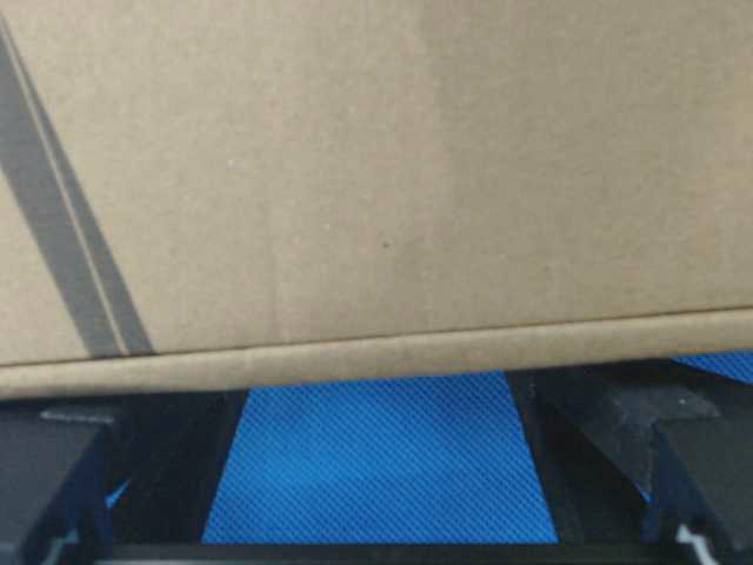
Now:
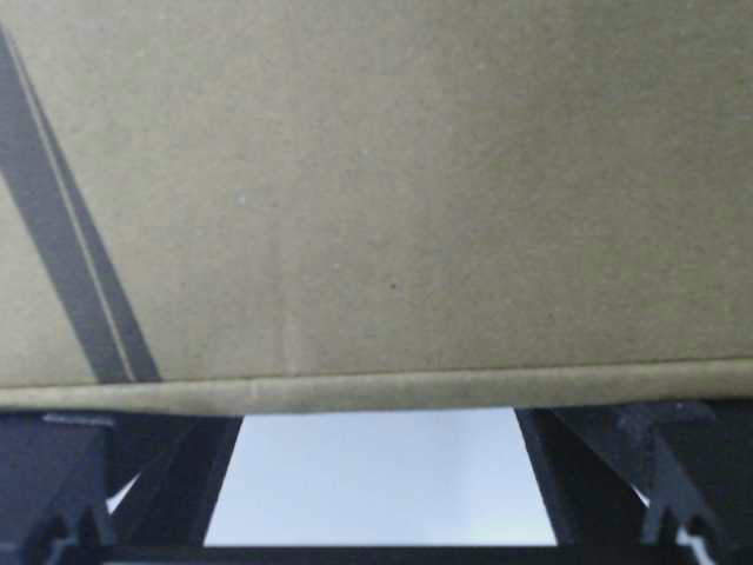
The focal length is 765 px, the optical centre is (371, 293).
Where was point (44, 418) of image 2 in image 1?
on the gripper
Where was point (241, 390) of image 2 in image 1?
moved
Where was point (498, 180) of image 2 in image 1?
moved
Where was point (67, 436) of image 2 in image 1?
on the gripper
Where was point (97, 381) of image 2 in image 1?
moved
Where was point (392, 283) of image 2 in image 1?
moved
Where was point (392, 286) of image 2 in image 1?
moved
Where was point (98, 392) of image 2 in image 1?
moved
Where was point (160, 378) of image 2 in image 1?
moved
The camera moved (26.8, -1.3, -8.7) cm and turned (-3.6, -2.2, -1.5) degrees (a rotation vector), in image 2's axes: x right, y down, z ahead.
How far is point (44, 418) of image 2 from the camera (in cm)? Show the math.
In image 1: it moves with the camera, so can't triangulate
Depth ~ 8.8 cm
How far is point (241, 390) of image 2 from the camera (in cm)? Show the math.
In image 1: it moved, so can't triangulate
Depth ~ 9.0 cm
